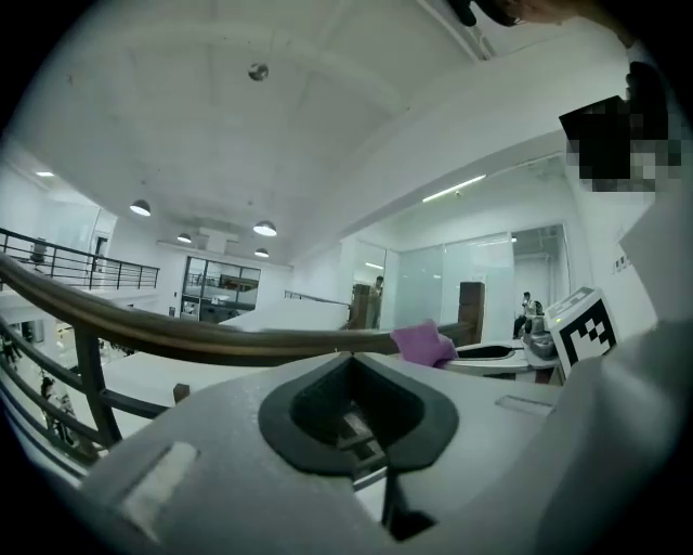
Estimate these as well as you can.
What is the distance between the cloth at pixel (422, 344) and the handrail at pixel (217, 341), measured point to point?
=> ~0.35 metres
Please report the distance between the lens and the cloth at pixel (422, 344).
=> ~0.20 metres
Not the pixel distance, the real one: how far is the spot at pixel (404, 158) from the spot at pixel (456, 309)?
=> ~2.60 metres
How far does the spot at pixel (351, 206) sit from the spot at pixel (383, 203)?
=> ~0.81 metres
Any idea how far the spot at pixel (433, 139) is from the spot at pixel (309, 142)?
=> ~2.22 metres
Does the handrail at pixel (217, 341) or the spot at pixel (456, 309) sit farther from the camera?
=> The spot at pixel (456, 309)
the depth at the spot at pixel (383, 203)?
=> ~1.75 metres
